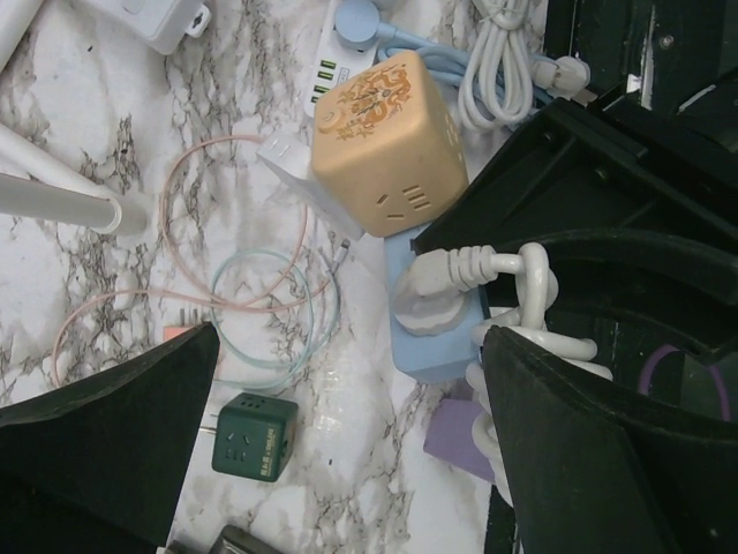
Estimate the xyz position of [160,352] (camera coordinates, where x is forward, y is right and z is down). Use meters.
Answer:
(0.116, -0.054, 0.018)

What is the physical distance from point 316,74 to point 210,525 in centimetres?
43.0

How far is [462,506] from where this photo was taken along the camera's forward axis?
1.375 feet

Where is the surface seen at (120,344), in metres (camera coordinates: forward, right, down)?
(0.434, -0.244, 0.060)

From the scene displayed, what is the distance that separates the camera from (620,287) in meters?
0.197

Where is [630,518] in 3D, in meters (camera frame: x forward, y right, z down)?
(0.069, 0.040, 0.037)

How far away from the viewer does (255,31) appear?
1.359 ft

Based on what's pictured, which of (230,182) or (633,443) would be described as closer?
(633,443)

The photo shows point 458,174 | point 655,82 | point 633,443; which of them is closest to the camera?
point 633,443

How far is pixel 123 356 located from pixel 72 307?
70 millimetres

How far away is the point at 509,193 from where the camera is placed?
0.630 feet

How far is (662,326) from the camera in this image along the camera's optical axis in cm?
18.6

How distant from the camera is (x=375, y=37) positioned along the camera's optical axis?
365mm

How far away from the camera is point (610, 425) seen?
0.073m

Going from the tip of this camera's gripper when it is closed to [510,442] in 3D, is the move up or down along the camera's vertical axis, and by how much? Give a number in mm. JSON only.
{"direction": "down", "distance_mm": 24}

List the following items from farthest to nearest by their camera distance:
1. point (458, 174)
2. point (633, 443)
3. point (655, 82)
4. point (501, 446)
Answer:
point (655, 82), point (458, 174), point (501, 446), point (633, 443)

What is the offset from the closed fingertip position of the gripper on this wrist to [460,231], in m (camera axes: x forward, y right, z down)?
(0.048, 0.045, -0.041)

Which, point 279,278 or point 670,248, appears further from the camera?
point 279,278

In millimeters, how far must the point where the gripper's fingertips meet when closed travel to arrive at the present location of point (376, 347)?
273

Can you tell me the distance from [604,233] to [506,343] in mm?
61

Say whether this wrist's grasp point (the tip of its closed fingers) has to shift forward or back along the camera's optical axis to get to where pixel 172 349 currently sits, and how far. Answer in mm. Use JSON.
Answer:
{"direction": "back", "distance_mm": 31}

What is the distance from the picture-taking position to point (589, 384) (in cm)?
9.4

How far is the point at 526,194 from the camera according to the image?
18.1 cm

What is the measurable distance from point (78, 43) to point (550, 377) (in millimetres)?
519

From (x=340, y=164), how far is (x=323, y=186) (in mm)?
20

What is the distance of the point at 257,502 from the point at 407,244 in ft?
1.097

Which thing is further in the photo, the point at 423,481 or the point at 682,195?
the point at 423,481
